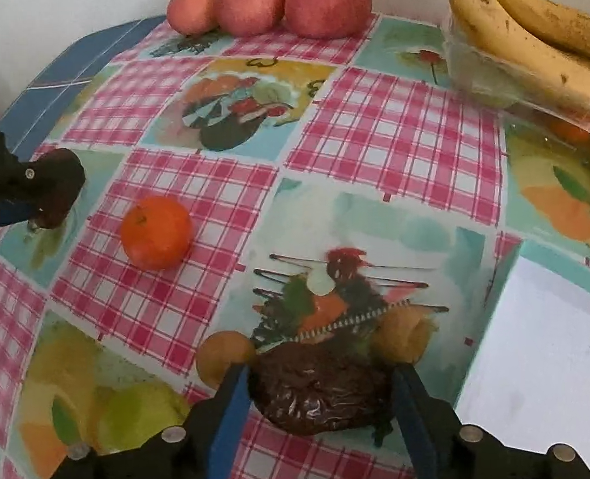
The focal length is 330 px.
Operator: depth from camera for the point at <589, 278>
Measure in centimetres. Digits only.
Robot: 10.7
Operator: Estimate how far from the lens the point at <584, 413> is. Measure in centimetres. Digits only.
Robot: 9.7
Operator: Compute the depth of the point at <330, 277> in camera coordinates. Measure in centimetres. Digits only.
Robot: 15.5
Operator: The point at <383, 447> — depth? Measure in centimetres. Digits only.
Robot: 11.4
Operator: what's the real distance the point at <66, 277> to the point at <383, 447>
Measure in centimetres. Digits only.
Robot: 21.1
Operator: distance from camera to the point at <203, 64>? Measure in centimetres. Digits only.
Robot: 26.7
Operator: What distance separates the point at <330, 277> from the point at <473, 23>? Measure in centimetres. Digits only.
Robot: 17.7
